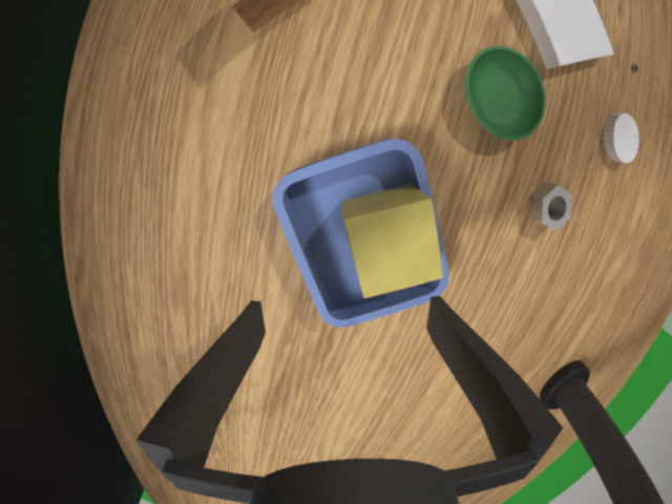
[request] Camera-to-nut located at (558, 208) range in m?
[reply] 0.234 m
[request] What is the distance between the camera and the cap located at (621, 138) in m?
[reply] 0.196 m
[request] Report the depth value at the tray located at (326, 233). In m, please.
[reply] 0.249 m
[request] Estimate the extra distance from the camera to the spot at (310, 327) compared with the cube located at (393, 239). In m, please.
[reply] 0.098 m
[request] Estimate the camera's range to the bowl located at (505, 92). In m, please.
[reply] 0.201 m
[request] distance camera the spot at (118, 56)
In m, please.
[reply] 0.184 m
